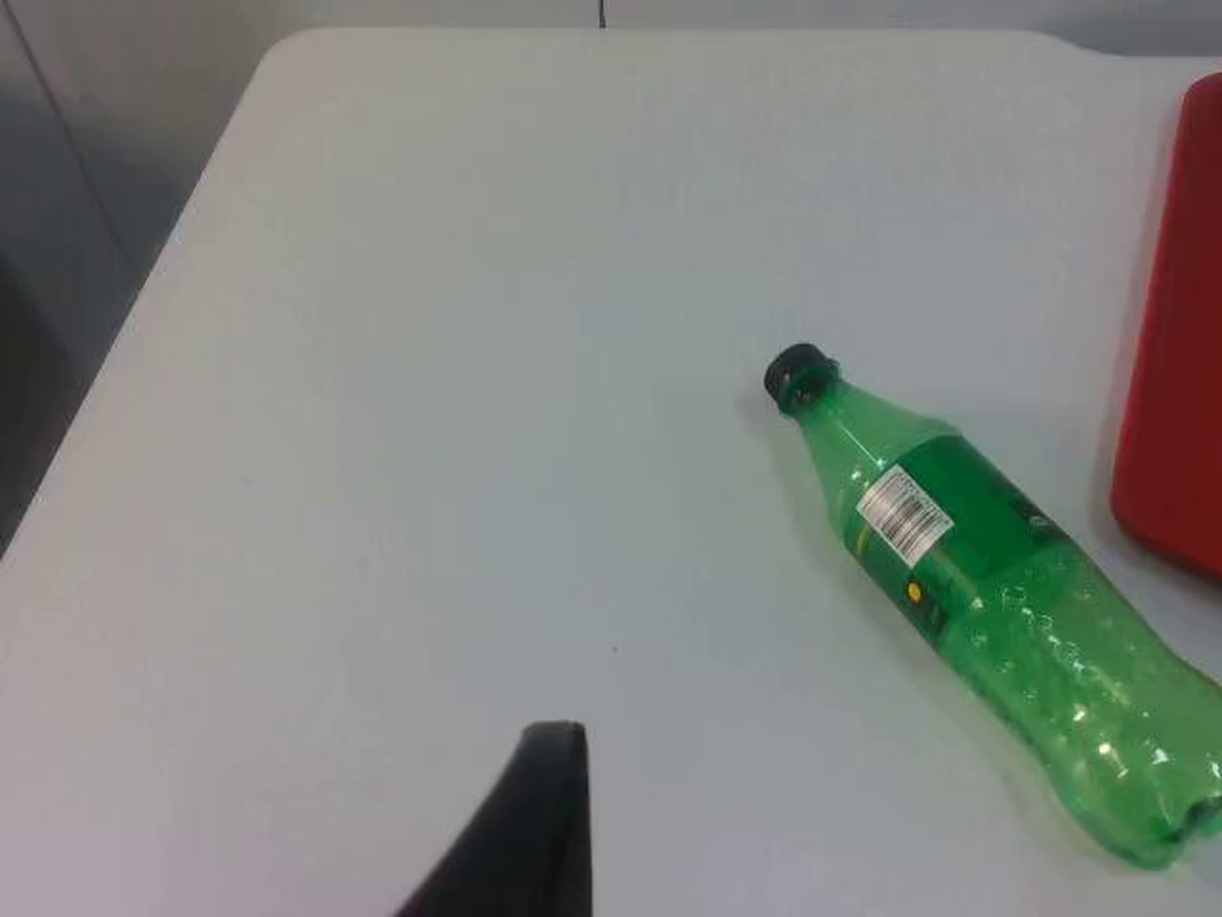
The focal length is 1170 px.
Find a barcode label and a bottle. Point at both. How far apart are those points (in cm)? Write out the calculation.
Barcode label: pixel (892, 507), depth ≈ 41.8 cm
Bottle: pixel (1012, 602), depth ≈ 38.2 cm
Difference across the image ≈ 4.3 cm
Depth difference = 41.8 - 38.2 = 3.6 cm
Total distance = sqrt(difference across the image^2 + depth difference^2) = sqrt(4.3^2 + 3.6^2) = 5.6 cm
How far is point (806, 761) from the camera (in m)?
0.417
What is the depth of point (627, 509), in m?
0.493
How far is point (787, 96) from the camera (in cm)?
68.2
